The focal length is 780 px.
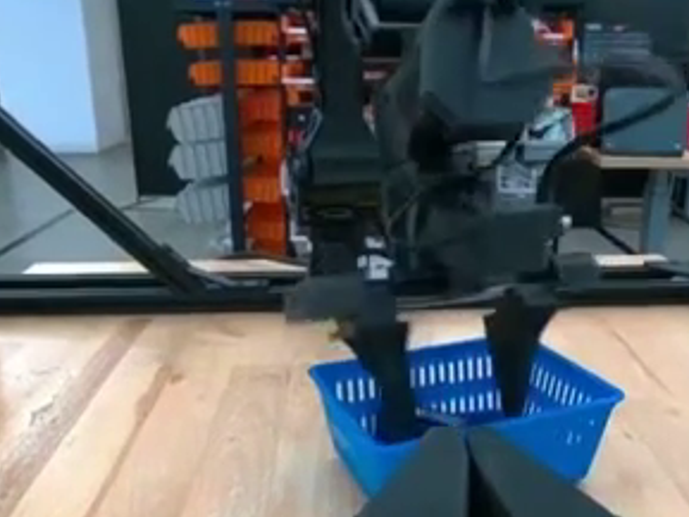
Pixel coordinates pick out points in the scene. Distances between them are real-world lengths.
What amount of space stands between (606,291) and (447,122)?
0.427 m

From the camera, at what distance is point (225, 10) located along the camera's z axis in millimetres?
2429

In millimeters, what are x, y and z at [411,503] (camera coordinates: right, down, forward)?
(7, 25, 77)

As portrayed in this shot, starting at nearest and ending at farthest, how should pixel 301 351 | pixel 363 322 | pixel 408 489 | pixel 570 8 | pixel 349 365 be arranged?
1. pixel 408 489
2. pixel 363 322
3. pixel 349 365
4. pixel 301 351
5. pixel 570 8

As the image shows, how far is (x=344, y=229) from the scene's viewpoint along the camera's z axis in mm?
729

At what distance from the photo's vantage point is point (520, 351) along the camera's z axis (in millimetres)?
438

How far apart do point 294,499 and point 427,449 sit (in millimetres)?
352

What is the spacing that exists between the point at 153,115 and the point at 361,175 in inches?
125.70

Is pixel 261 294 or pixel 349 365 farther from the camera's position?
pixel 261 294

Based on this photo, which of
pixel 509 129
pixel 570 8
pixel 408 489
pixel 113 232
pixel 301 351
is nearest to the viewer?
pixel 408 489

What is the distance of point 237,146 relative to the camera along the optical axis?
2544mm

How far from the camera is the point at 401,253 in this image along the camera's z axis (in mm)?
428

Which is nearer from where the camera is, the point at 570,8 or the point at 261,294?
the point at 261,294

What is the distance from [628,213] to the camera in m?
3.327

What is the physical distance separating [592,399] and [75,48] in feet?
15.797

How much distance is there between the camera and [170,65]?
12.006 feet

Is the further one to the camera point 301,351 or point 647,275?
point 647,275

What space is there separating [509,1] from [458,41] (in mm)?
31

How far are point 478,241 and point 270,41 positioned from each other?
7.059 ft

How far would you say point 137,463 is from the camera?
0.468 meters

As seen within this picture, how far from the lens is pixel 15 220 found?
3.690 meters

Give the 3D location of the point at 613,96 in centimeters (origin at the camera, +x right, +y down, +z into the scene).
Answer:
(71.2, -42.5, 204.6)

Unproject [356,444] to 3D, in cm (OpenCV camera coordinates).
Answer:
(0.7, 9.8, 40.0)
